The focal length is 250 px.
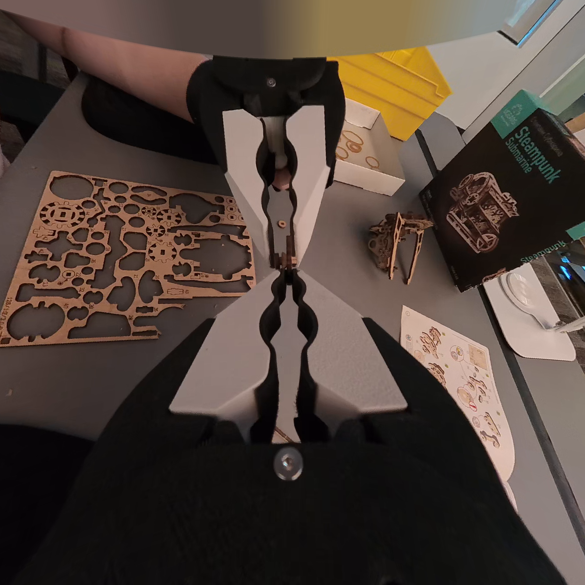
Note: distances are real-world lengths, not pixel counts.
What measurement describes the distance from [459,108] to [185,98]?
3.570m

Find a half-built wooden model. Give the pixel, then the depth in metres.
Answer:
[392, 246], 0.292 metres

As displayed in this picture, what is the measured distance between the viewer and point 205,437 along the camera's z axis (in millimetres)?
59

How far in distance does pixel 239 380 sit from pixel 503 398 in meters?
0.378

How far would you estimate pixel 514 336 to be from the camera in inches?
14.23

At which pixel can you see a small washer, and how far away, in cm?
(281, 224), 29.9 cm

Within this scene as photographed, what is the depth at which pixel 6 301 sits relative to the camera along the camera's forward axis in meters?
0.173

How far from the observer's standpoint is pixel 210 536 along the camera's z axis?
0.135ft

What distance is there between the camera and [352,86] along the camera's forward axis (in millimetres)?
425

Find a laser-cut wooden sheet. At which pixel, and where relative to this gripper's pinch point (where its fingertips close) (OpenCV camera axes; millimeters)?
(126,253), offset (-145, -21, 64)

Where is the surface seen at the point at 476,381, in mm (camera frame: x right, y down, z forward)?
(223, 108, 296)

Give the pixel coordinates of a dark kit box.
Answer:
(506, 205)

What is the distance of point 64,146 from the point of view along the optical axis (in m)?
0.244

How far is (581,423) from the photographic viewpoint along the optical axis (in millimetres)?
336

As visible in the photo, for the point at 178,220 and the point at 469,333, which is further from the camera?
the point at 469,333

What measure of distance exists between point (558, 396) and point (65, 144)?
0.674m

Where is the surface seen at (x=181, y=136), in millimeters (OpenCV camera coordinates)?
(-129, -182, 287)

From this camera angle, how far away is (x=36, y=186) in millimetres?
218

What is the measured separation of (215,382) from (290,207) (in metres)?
0.284

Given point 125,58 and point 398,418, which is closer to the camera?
point 398,418

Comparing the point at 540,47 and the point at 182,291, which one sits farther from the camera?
the point at 540,47
